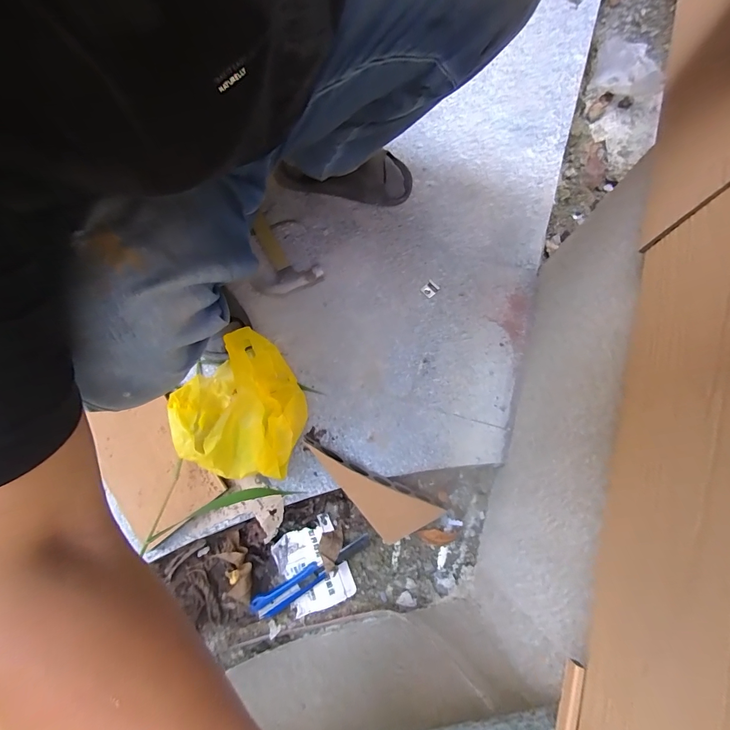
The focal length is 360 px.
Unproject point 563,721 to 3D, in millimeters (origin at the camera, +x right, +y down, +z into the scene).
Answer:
(138, 247, 250)

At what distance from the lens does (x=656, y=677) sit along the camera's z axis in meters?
0.197

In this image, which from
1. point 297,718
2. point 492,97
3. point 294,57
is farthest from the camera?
point 492,97

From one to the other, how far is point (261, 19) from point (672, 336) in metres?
0.331

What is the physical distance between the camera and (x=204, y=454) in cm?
49.6

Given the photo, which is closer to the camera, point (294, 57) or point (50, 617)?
point (50, 617)

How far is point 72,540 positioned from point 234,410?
28.7 cm

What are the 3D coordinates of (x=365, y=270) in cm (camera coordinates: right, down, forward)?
(0.1, -18.0, 68.6)

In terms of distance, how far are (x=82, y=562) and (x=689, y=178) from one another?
1.664 ft

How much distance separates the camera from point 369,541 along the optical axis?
0.613 metres

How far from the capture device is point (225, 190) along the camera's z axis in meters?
0.420

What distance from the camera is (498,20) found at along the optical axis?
14.21 inches

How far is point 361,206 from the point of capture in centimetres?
72.4

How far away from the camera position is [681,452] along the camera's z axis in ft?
0.735

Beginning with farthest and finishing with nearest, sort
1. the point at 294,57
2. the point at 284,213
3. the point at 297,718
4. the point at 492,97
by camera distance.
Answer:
the point at 492,97
the point at 284,213
the point at 297,718
the point at 294,57

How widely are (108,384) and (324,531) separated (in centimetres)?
44.5

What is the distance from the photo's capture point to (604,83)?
86.0 centimetres

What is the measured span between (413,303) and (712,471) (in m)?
0.502

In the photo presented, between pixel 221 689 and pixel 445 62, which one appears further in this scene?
pixel 445 62

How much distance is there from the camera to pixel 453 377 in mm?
626

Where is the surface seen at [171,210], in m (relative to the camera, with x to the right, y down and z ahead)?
(-0.178, -0.142, 0.332)

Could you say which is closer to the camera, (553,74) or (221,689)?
(221,689)

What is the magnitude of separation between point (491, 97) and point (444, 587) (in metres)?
0.989
